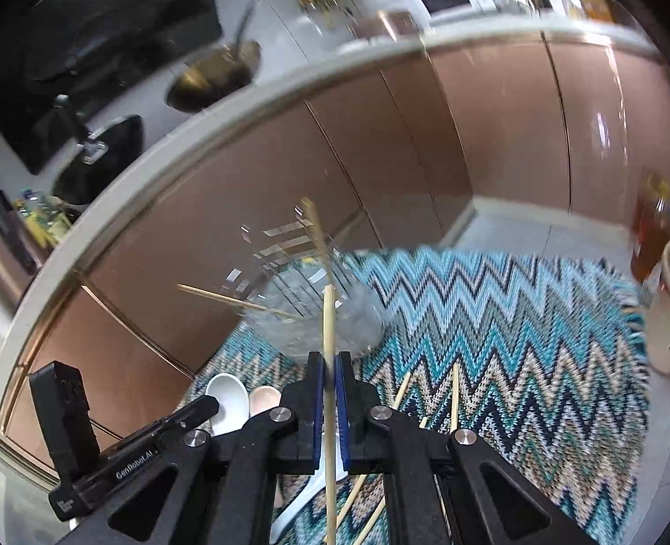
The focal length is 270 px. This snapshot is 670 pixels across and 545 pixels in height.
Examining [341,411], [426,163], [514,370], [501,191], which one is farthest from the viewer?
[501,191]

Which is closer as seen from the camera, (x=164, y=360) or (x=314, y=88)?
(x=164, y=360)

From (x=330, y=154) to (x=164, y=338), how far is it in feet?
1.663

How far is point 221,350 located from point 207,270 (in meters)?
0.146

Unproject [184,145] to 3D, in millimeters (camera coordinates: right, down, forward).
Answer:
(-250, -219, 377)

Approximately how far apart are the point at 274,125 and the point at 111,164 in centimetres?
40.8

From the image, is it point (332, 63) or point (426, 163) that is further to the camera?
point (426, 163)

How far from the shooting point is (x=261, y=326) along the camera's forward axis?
0.906ft

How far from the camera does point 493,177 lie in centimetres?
92.2

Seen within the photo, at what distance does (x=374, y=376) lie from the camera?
278 millimetres

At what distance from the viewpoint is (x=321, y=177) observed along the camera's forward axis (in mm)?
563

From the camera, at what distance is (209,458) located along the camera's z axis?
0.056 metres

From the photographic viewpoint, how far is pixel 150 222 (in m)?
0.375

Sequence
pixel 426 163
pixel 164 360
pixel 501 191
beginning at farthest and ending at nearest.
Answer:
pixel 501 191 > pixel 426 163 > pixel 164 360

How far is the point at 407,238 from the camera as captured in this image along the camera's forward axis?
0.785 metres

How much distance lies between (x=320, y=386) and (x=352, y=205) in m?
0.580

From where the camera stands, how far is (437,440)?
6.7 centimetres

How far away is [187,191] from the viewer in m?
0.404

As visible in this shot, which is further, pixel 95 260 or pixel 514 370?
pixel 95 260

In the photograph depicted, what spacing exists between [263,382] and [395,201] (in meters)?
0.576

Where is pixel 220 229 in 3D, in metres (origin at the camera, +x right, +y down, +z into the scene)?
(-0.205, -0.080, 0.457)

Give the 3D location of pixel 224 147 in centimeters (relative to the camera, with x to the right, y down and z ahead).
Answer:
(-19.5, -22.6, 42.5)

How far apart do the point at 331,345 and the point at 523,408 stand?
0.636 feet
